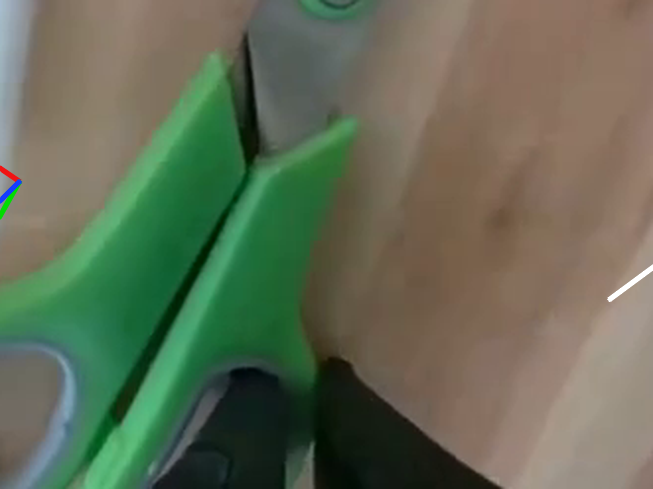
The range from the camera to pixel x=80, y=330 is 76 millimetres.
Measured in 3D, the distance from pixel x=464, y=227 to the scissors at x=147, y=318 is 46 millimetres.
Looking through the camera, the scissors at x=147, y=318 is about 80 millimetres away.
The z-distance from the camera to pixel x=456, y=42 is 84 millimetres.
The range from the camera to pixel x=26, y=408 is 84 millimetres.
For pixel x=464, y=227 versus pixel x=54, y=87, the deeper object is pixel x=464, y=227.
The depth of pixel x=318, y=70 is 80 millimetres.
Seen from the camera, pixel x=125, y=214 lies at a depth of 74 millimetres.
